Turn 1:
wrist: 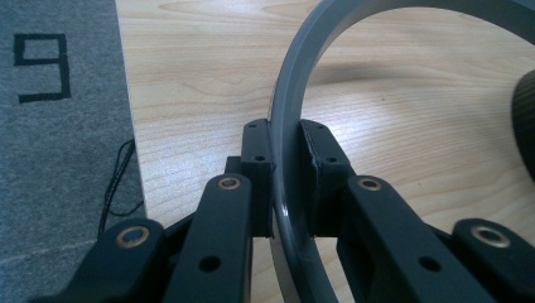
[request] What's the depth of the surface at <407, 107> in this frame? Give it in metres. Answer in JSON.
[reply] {"answer_m": 0.222}
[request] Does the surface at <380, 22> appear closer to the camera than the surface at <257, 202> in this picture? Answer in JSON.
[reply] {"answer": false}
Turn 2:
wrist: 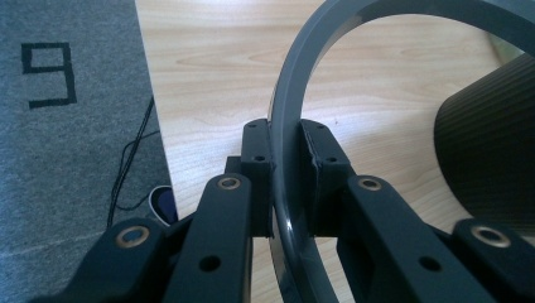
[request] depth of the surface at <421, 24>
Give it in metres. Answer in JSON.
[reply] {"answer_m": 0.405}
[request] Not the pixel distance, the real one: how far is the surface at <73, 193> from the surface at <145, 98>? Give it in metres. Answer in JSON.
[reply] {"answer_m": 0.348}
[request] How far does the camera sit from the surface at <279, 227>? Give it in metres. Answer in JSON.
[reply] {"answer_m": 0.088}
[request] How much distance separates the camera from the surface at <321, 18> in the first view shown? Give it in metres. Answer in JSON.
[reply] {"answer_m": 0.123}
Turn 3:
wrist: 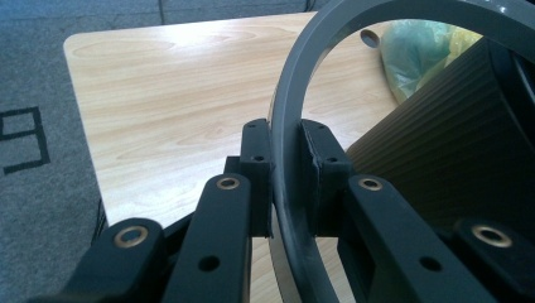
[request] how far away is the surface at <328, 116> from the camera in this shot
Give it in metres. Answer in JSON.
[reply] {"answer_m": 0.469}
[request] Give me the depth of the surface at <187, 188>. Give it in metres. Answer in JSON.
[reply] {"answer_m": 0.356}
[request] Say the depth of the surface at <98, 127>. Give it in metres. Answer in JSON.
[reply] {"answer_m": 0.353}
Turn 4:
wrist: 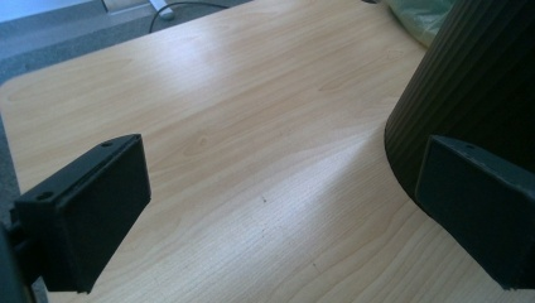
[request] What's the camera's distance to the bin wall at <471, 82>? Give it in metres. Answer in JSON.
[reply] {"answer_m": 0.183}
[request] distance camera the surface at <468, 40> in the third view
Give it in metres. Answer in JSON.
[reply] {"answer_m": 0.420}
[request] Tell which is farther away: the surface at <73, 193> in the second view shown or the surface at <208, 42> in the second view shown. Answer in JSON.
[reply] {"answer": "surface at <73, 193> in the second view shown"}
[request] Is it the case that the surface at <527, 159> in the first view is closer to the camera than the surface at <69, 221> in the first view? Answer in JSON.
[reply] {"answer": true}
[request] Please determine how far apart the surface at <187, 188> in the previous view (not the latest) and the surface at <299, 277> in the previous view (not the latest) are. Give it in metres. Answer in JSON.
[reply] {"answer_m": 0.299}
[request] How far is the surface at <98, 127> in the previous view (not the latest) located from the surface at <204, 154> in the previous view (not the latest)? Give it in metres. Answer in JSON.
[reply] {"answer_m": 0.140}
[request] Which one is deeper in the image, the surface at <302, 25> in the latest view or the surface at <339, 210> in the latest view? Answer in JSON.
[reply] {"answer": "surface at <302, 25> in the latest view"}
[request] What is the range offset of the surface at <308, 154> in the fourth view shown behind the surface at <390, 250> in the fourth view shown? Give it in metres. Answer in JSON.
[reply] {"answer_m": 0.049}
